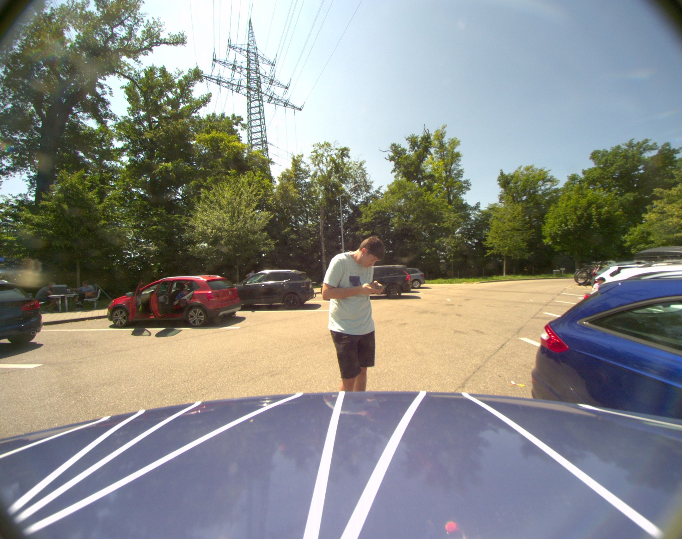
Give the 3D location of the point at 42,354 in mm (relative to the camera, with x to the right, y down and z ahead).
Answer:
(-6686, 1825, 5333)

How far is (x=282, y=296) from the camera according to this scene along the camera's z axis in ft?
31.2

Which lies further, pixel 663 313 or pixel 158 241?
pixel 158 241

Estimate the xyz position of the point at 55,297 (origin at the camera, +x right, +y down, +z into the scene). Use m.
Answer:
(-12.26, 1.08, 10.24)

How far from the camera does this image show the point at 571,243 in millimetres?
28313

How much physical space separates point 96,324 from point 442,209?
104 ft

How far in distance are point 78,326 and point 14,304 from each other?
136 inches

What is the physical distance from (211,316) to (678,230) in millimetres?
24921

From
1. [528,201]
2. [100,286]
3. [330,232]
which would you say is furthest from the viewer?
[528,201]

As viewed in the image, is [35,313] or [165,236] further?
[165,236]

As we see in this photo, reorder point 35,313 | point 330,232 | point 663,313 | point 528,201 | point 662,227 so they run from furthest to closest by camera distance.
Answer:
point 528,201 → point 330,232 → point 662,227 → point 35,313 → point 663,313

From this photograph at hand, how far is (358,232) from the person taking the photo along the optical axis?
27.8 meters

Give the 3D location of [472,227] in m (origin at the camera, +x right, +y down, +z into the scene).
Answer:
(19.93, -6.75, 36.53)

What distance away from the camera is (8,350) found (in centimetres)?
566

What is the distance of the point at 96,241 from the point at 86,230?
0.63 m

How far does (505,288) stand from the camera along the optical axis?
16.8 metres

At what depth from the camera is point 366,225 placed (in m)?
26.9

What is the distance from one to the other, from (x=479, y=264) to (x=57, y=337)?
38768 millimetres

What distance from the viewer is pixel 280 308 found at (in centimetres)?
1051

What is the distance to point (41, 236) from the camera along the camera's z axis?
11.0 meters

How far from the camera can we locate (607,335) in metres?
1.49

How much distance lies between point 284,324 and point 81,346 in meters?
4.82
